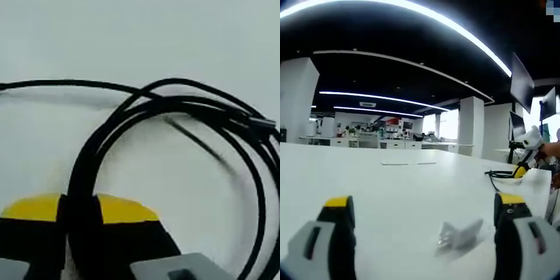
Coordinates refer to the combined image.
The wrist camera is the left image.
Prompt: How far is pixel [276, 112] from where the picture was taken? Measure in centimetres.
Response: 21.0 cm.

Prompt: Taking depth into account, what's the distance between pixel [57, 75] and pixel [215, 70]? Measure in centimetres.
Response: 14.6 cm.

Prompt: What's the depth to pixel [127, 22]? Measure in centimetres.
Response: 26.5 cm.

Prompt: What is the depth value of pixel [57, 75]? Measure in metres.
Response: 0.205 m.

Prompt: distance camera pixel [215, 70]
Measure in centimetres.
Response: 23.1 cm.

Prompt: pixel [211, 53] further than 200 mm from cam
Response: Yes.

